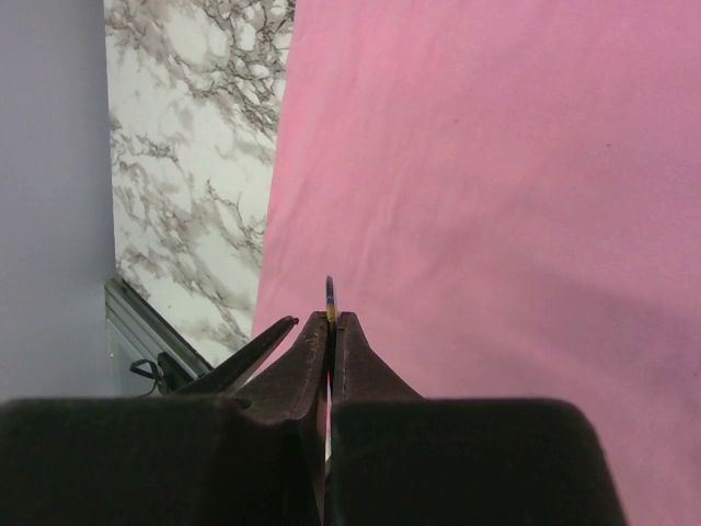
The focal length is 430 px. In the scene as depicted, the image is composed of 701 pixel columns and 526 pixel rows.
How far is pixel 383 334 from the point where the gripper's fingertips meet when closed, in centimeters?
17.5

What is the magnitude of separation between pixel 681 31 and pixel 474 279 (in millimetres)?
149

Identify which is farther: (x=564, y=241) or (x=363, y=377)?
(x=564, y=241)

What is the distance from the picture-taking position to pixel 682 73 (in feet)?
0.585

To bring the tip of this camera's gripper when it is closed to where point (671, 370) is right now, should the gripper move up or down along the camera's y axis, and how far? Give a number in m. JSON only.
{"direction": "down", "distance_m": 0.030}

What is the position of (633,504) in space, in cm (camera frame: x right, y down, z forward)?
(14.8, 12.6, 22.5)

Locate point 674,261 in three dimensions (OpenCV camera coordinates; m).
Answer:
(0.145, -0.002, 0.192)

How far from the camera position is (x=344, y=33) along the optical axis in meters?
0.289

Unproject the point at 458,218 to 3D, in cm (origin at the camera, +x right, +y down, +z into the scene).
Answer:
(6.3, -2.8, 26.0)

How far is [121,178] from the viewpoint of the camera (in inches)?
22.92

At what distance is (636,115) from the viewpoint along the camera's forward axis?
7.53 inches

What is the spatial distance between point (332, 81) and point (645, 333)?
24.6 centimetres

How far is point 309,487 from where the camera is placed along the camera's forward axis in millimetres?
65

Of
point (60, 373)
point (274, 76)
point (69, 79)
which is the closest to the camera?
point (274, 76)

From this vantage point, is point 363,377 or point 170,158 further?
point 170,158

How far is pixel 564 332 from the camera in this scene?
23.1cm

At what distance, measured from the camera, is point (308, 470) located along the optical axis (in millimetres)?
62

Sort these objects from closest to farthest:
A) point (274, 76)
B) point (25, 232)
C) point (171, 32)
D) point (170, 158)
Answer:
1. point (274, 76)
2. point (171, 32)
3. point (170, 158)
4. point (25, 232)

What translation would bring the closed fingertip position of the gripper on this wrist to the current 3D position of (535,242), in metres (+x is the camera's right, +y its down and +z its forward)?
(0.105, -0.032, 0.083)

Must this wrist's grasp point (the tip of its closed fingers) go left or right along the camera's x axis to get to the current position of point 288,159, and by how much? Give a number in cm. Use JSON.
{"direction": "left", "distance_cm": 4.6}

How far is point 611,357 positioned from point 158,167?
48.9 centimetres

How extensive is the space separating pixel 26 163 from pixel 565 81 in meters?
0.632

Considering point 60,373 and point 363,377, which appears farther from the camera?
point 60,373

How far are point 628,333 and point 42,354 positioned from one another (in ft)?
2.605

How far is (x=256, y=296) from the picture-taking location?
1.383ft

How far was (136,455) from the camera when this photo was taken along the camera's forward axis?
3.1 centimetres

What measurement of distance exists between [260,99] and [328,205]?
11.5 centimetres
